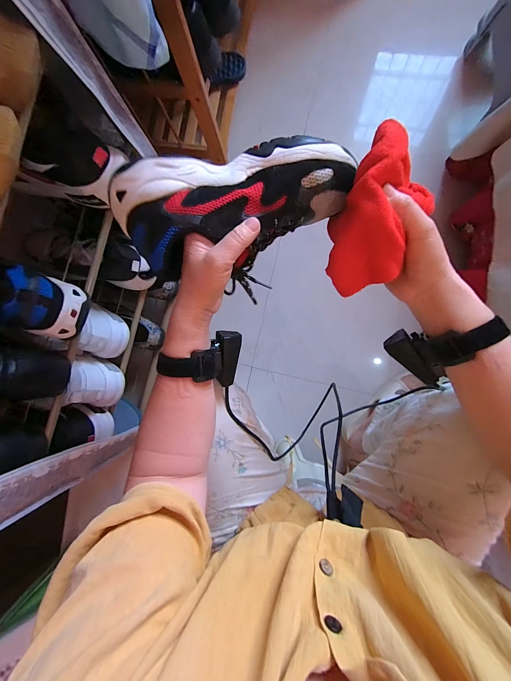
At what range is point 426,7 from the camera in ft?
2.60

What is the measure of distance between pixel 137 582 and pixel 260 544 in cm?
11.9

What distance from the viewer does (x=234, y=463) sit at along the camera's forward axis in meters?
0.39

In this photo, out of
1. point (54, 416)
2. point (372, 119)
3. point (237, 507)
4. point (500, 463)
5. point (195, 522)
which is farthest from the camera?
point (372, 119)

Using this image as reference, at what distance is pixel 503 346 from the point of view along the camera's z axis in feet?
0.85

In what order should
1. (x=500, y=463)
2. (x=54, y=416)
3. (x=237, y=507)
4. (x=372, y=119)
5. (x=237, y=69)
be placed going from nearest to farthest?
(x=500, y=463), (x=237, y=507), (x=54, y=416), (x=237, y=69), (x=372, y=119)

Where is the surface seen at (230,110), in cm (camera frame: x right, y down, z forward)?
(-7.3, -66.2, 77.7)

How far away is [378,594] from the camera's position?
23.3 centimetres

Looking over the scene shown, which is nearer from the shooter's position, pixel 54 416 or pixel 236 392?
pixel 236 392

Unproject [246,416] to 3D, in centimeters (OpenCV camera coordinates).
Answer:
(-1.3, 11.4, 40.8)

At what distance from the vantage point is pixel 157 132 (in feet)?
2.64

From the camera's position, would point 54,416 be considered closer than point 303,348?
Yes

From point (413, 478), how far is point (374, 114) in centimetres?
102.0

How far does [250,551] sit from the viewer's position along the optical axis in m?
0.25

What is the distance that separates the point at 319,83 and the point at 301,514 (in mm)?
1134

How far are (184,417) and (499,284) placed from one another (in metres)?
0.63

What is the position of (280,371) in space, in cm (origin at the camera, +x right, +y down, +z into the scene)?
(7.4, 9.2, 78.5)

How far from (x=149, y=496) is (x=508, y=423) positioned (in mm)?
339

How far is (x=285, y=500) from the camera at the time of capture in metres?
0.40

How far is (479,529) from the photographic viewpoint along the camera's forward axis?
0.32 metres

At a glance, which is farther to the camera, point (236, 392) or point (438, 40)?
point (438, 40)

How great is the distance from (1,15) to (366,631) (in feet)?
1.96

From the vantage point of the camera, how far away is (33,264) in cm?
57.4
